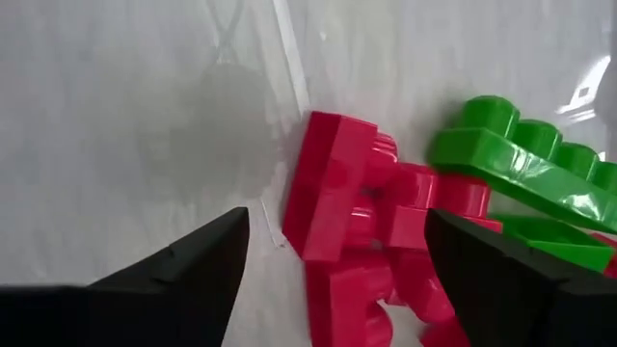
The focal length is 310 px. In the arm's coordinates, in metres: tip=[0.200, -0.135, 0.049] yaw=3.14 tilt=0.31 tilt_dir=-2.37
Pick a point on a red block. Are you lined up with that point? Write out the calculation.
Red block: at (332, 188)
Where the gripper would land: (315, 203)
Offset right in the picture ~ 0.008 m
Offset up in the picture ~ 0.006 m
Picture right, in the arm's axes = (cos(yaw), sin(yaw)) = (cos(3.14), sin(3.14)) = (-1.000, 0.002)
Picture up, in the arm's axes = (-sin(yaw), cos(yaw)) = (-0.002, -1.000)
Move = offset right * picture right + offset up * picture up = 0.008 * (-1.000, 0.002) + 0.006 * (-0.002, -1.000) = (-0.008, -0.006) m
Target = tip + move = (0.200, -0.135) + (-0.008, -0.006) = (0.192, -0.141) m
Distance to move = sqrt((-0.008)**2 + (-0.006)**2) = 0.010 m
Lined up (within 0.02 m)? 0.010 < 0.02, so yes
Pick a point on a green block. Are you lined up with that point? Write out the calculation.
Green block: at (517, 158)
Where the gripper would land: (315, 203)
Offset right in the picture ~ 0.101 m
Offset up in the picture ~ 0.019 m
Picture right, in the arm's axes = (cos(yaw), sin(yaw)) = (cos(3.14), sin(3.14)) = (-1.000, 0.002)
Picture up, in the arm's axes = (-sin(yaw), cos(yaw)) = (-0.002, -1.000)
Move = offset right * picture right + offset up * picture up = 0.101 * (-1.000, 0.002) + 0.019 * (-0.002, -1.000) = (-0.101, -0.019) m
Target = tip + move = (0.200, -0.135) + (-0.101, -0.019) = (0.099, -0.154) m
Distance to move = sqrt((-0.101)**2 + (-0.019)**2) = 0.103 m
Lined up (within 0.02 m)? 0.103 >= 0.02, so no
